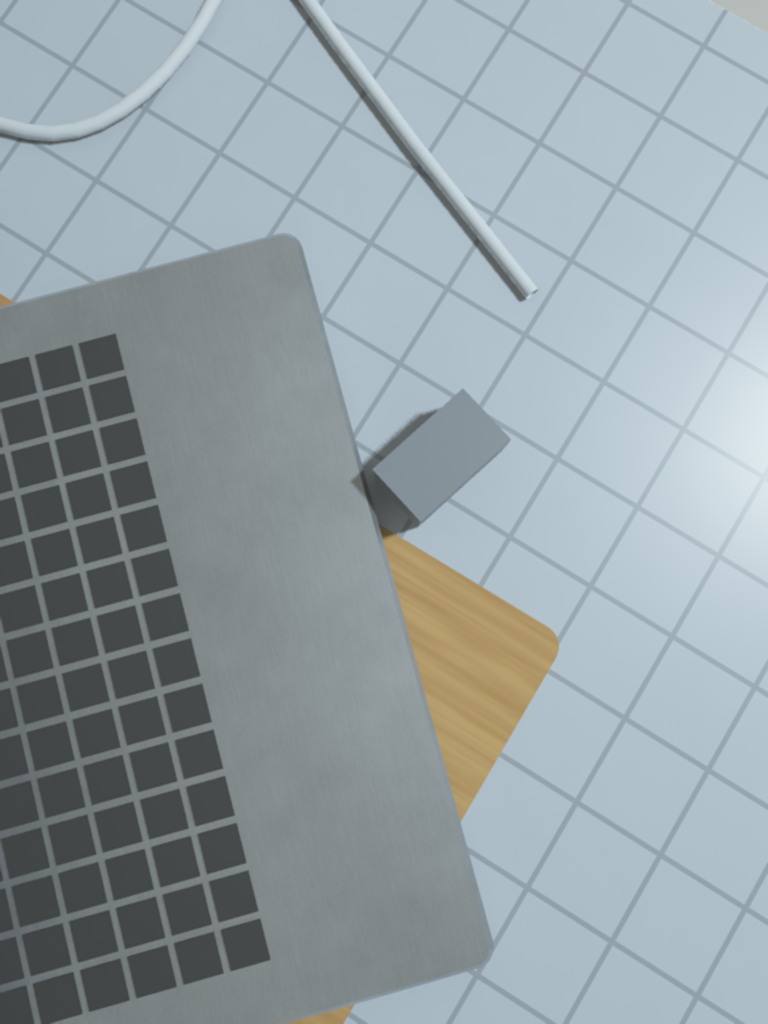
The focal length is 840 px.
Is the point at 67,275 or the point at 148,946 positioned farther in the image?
the point at 67,275

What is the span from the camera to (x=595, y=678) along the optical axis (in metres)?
0.354

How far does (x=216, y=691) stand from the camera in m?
0.341

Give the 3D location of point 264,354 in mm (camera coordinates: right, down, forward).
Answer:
(-51, -67, 356)

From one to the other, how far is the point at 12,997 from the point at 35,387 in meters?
0.244

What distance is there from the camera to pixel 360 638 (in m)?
0.343

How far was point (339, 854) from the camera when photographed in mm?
334

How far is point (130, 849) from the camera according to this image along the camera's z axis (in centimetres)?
33.4

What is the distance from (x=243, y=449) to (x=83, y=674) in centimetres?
11.3

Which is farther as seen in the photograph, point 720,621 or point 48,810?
point 720,621

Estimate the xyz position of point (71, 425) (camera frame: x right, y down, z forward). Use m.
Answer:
(-0.131, -0.036, 0.351)

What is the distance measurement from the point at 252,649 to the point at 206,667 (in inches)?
0.79

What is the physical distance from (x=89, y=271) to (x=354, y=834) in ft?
0.877

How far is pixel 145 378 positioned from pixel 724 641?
270 mm

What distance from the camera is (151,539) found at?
1.136ft

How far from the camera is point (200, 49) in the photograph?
1.259ft

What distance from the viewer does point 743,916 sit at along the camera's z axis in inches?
13.52

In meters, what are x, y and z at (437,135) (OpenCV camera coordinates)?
(0.024, -0.171, 0.380)

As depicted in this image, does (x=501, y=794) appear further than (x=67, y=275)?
No

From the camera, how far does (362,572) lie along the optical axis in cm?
34.6
